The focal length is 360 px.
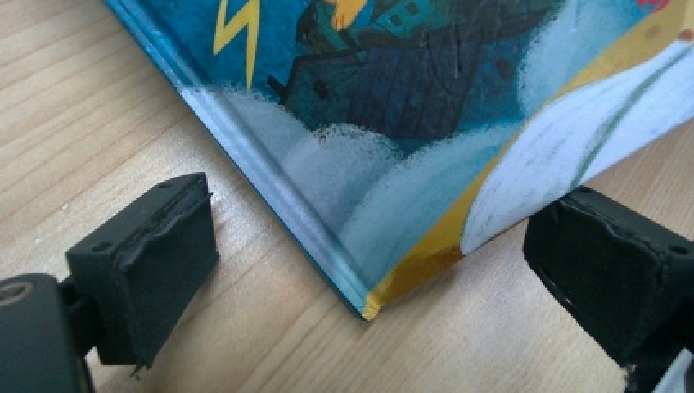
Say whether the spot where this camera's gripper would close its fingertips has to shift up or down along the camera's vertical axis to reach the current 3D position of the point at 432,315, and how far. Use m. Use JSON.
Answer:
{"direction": "down", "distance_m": 0.033}

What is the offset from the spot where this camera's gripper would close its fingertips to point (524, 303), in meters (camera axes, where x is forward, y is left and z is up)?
(0.001, -0.047, -0.032)

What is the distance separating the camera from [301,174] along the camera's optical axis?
0.298 ft

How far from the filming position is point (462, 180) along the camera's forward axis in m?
0.087

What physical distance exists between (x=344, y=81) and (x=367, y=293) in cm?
5.3

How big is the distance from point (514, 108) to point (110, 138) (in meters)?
0.109

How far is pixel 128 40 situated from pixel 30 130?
40 mm

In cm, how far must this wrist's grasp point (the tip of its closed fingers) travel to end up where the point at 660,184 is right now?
11.9

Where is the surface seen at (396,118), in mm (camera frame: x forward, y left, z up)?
(83, -12, 18)

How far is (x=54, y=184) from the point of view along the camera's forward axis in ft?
0.312

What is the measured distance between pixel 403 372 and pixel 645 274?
6.3cm

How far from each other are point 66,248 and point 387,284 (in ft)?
0.272

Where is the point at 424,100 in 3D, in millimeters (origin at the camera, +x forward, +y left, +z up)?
(85, -19, 23)

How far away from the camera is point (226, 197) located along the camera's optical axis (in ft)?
0.341

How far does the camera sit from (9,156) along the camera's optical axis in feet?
0.312

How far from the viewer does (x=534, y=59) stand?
78 mm

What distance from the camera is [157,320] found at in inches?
2.58

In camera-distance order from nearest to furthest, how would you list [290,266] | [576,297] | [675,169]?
[576,297]
[290,266]
[675,169]

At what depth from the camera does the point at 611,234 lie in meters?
0.067

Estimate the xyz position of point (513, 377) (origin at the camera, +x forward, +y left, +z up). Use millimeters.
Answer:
(104, -49, -53)

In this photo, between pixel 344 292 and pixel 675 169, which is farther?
pixel 675 169

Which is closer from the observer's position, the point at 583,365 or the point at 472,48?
the point at 472,48

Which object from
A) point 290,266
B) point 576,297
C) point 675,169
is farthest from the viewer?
point 675,169

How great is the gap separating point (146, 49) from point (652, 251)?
129 millimetres

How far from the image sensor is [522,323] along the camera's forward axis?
111 millimetres

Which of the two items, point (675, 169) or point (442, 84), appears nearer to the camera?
point (442, 84)

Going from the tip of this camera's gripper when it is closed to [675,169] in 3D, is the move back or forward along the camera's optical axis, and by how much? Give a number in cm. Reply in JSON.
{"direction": "forward", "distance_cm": 3.3}
